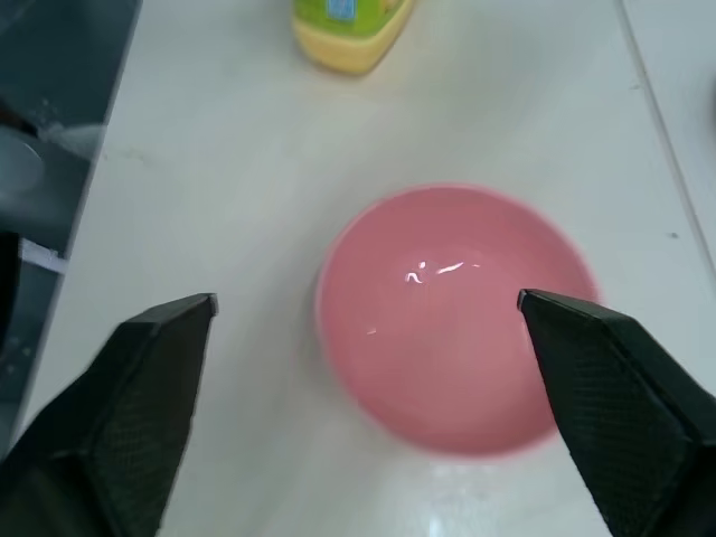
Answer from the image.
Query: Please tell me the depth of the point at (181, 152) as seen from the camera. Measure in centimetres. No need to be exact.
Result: 30 cm, roughly.
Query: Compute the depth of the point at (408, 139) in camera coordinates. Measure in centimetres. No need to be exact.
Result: The camera is 31 cm from the point at (408, 139).
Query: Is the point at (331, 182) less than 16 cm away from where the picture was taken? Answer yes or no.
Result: No
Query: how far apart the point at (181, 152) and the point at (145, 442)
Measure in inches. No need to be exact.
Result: My estimate is 11 in.
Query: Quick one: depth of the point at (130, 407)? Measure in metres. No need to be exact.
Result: 0.06 m.
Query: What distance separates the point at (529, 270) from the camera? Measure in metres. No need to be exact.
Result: Maybe 0.25 m.
